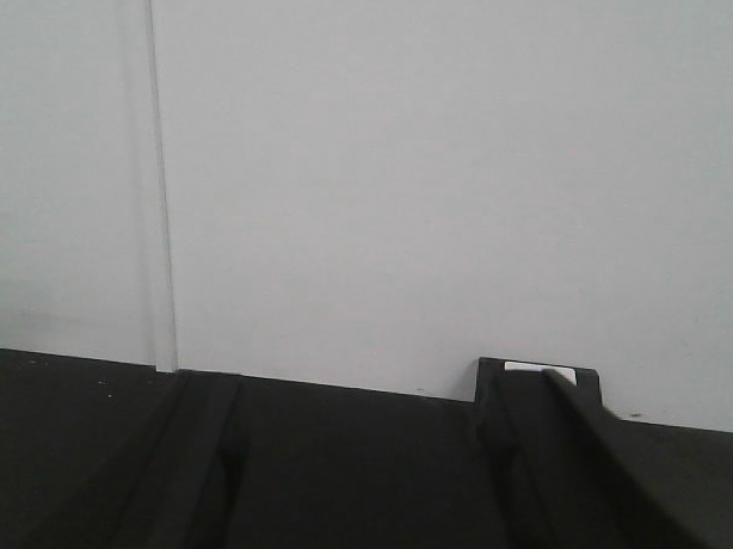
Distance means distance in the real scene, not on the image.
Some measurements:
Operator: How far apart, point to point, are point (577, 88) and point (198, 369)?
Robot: 62.8 cm.
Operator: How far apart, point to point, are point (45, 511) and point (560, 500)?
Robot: 64.2 cm.
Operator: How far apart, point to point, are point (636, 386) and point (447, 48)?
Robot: 48.2 cm.
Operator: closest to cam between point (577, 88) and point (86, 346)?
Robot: Point (577, 88).
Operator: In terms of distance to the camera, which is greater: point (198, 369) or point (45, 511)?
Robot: Point (198, 369).
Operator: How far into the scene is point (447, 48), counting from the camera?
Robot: 66.8 cm.
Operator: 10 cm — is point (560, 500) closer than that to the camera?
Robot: Yep.
